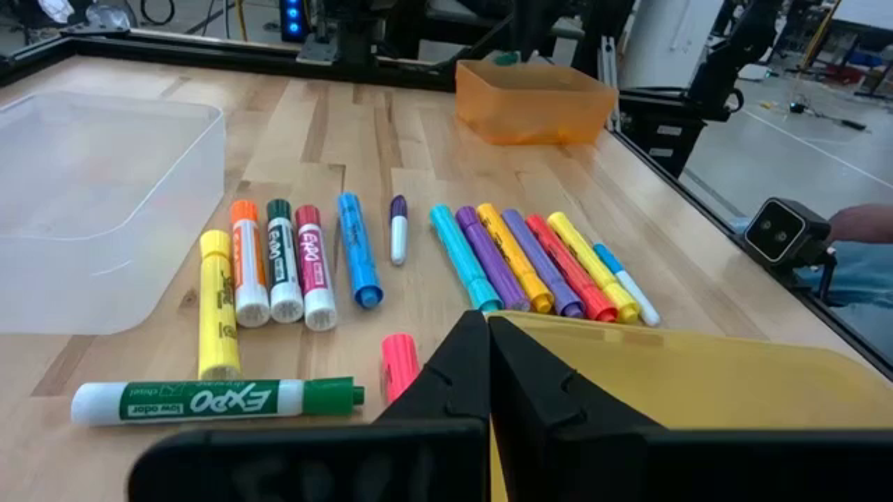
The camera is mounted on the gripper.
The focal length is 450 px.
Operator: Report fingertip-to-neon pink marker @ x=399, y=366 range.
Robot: 13.6 cm
